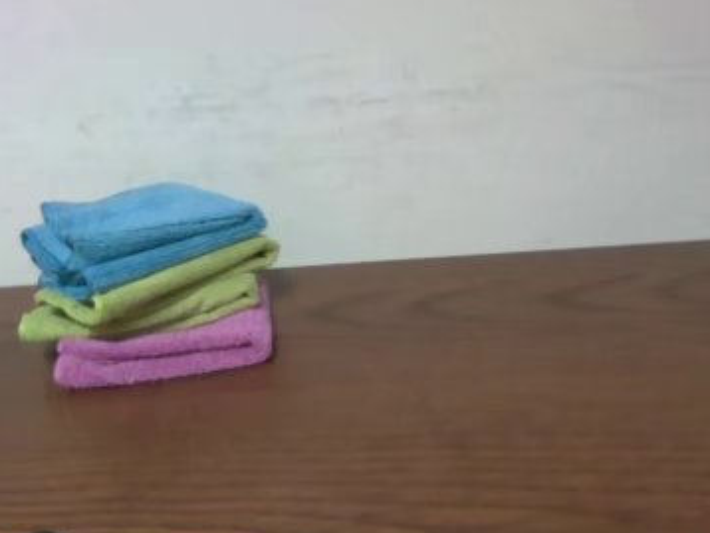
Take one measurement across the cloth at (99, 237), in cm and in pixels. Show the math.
True size ~ 14.2 cm
Edges: (36, 262), (214, 194)
Size in pixels = sqrt((214 - 36)**2 + (262 - 194)**2) = 191 px
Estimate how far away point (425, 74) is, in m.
0.591
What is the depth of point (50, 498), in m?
0.366
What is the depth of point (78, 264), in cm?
42.9
